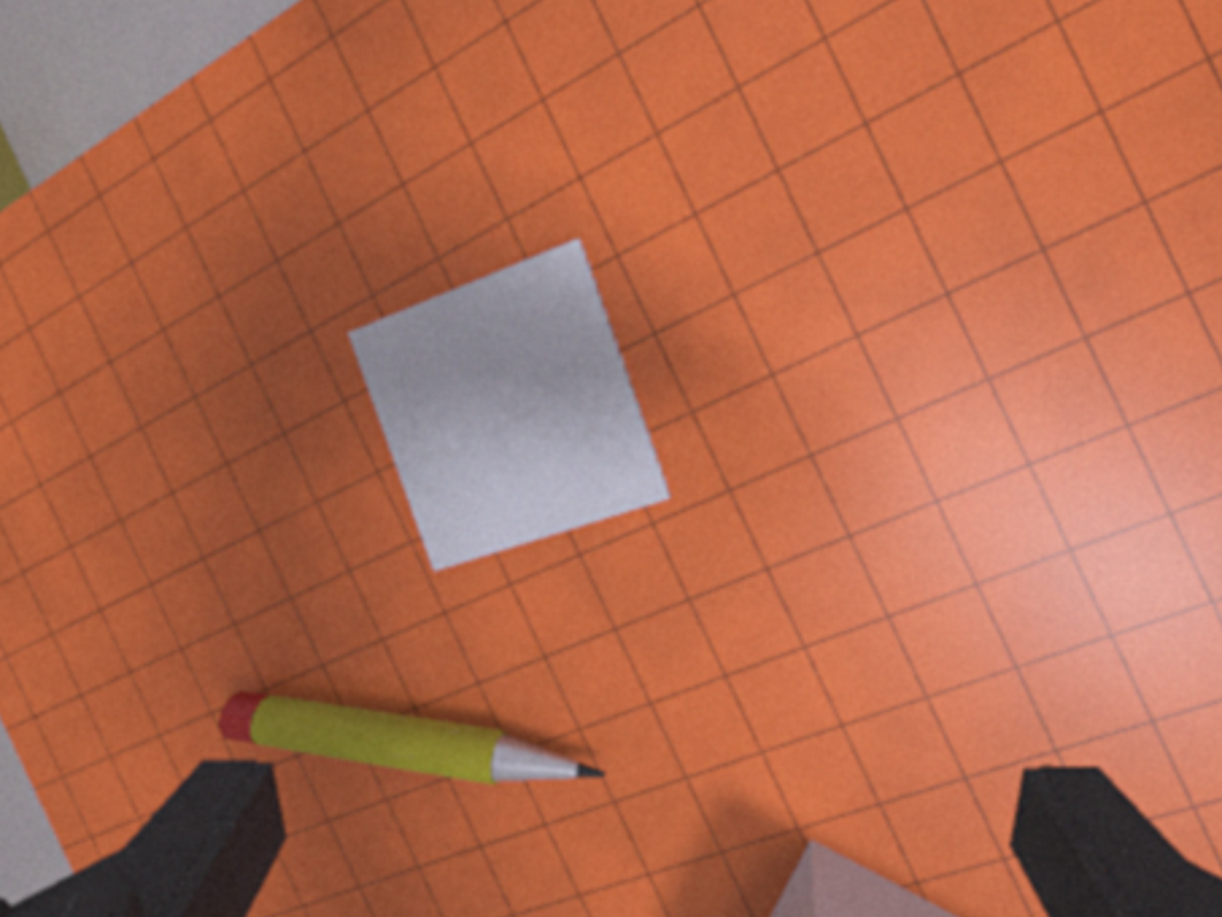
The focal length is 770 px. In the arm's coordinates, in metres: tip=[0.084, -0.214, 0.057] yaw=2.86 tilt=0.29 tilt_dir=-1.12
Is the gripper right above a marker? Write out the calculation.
Marker: pixel (392, 740)
Where the gripper would land: (731, 515)
Offset right in the image ~ -0.117 m
Offset up in the image ~ -0.082 m
Image right, in the arm's axes = (cos(yaw), sin(yaw)) = (cos(2.86), sin(2.86)) = (-0.961, 0.278)
Image up, in the arm's axes = (-sin(yaw), cos(yaw)) = (-0.278, -0.961)
Move = offset right * image right + offset up * image up = -0.117 * (-0.961, 0.278) + (-0.082) * (-0.278, -0.961) = (0.135, 0.046) m
Goal = tip + move = (0.084, -0.214) + (0.135, 0.046) = (0.219, -0.168) m
Length of the move = sqrt(0.135**2 + 0.046**2) = 0.143 m
Lined up (within 0.02 m)? 0.143 >= 0.02, so no
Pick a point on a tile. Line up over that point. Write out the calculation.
Tile: pixel (511, 408)
Where the gripper would land: (731, 515)
Offset right in the image ~ -0.074 m
Offset up in the image ~ 0.035 m
Image right, in the arm's axes = (cos(yaw), sin(yaw)) = (cos(2.86), sin(2.86)) = (-0.961, 0.278)
Image up, in the arm's axes = (-sin(yaw), cos(yaw)) = (-0.278, -0.961)
Move = offset right * image right + offset up * image up = -0.074 * (-0.961, 0.278) + 0.035 * (-0.278, -0.961) = (0.061, -0.054) m
Goal = tip + move = (0.084, -0.214) + (0.061, -0.054) = (0.145, -0.268) m
Length of the move = sqrt(0.061**2 + (-0.054)**2) = 0.081 m
Already lined up (within 0.02 m)? 0.081 >= 0.02, so no
